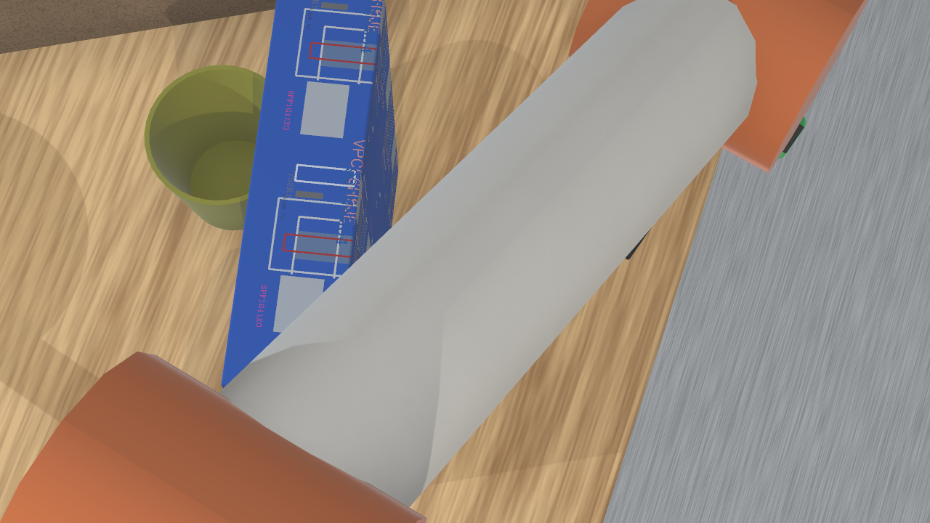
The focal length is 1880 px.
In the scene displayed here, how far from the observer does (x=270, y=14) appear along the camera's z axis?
4.170ft

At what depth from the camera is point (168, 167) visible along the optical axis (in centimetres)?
118.0

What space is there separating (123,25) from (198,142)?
0.334ft

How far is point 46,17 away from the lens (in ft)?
4.01

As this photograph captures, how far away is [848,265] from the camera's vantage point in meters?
2.01

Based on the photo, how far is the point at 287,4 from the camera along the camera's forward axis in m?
0.97

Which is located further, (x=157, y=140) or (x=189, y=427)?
(x=157, y=140)

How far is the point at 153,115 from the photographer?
1152 millimetres

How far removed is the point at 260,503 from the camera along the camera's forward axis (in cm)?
48.3

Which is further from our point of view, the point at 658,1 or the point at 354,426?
the point at 658,1

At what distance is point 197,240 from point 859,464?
3.125 feet

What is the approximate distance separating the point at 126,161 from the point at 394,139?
19.4 centimetres

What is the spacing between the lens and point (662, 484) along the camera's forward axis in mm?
1935

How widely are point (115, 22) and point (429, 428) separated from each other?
769mm

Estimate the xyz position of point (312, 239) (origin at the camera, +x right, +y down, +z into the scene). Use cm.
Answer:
(-7.6, -1.1, 93.4)

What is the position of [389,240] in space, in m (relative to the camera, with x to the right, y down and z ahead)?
(-0.024, -0.006, 0.586)

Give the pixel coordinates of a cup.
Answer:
(208, 140)
